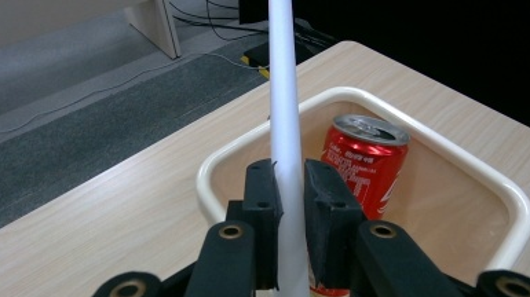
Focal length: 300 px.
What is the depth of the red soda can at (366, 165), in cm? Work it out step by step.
Real span ≈ 5.3 cm
Edge pixels: (324, 150), (397, 177)
Span in pixels = √((397 − 324)² + (177 − 150)²) = 78 px
Depth = focal length × real span ÷ span in pixels = 300 × 5.3 ÷ 78 = 20.4 cm
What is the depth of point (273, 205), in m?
0.078
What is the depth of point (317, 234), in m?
0.083
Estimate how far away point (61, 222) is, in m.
0.331
